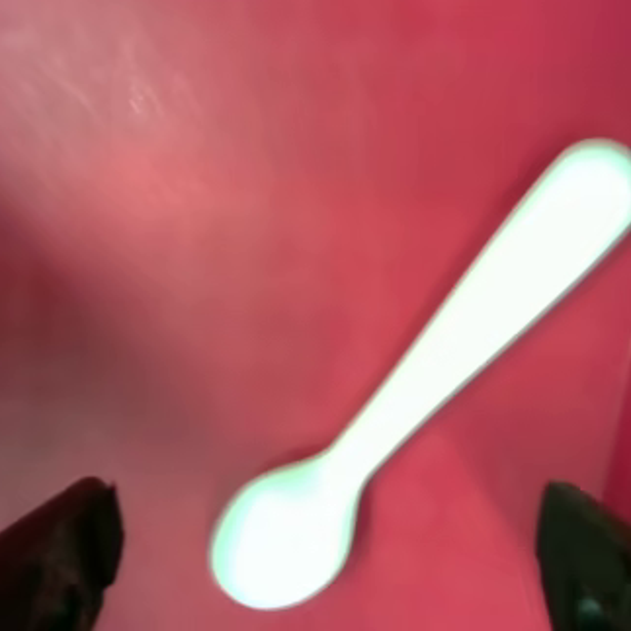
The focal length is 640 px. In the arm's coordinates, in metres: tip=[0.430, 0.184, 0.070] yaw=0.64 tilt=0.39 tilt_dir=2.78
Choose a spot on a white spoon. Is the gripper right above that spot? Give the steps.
White spoon: pixel (284, 532)
Where the gripper would land: (384, 384)
Offset right in the image ≈ -0.027 m
Offset up in the image ≈ -0.043 m
Image right, in the arm's axes = (cos(yaw), sin(yaw)) = (cos(0.64), sin(0.64)) = (0.802, 0.597)
Image up, in the arm's axes = (-sin(yaw), cos(yaw)) = (-0.597, 0.802)
Move = offset right * image right + offset up * image up = -0.027 * (0.802, 0.597) + (-0.043) * (-0.597, 0.802) = (0.004, -0.051) m
Goal = tip + move = (0.430, 0.184) + (0.004, -0.051) = (0.434, 0.133) m
Distance to move = sqrt(0.004^2 + (-0.051)^2) = 0.051 m
Lined up (within 0.02 m)? 0.051 >= 0.02, so no
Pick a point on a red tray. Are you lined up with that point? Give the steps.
Red tray: pixel (163, 145)
Where the gripper would land: (384, 384)
Offset right in the image ≈ -0.063 m
Offset up in the image ≈ 0.063 m
Image right, in the arm's axes = (cos(yaw), sin(yaw)) = (cos(0.64), sin(0.64)) = (0.802, 0.597)
Image up, in the arm's axes = (-sin(yaw), cos(yaw)) = (-0.597, 0.802)
Move = offset right * image right + offset up * image up = -0.063 * (0.802, 0.597) + 0.063 * (-0.597, 0.802) = (-0.088, 0.013) m
Goal = tip + move = (0.430, 0.184) + (-0.088, 0.013) = (0.342, 0.197) m
Distance to move = sqrt((-0.088)^2 + 0.013^2) = 0.089 m
Lined up (within 0.02 m)? 0.089 >= 0.02, so no
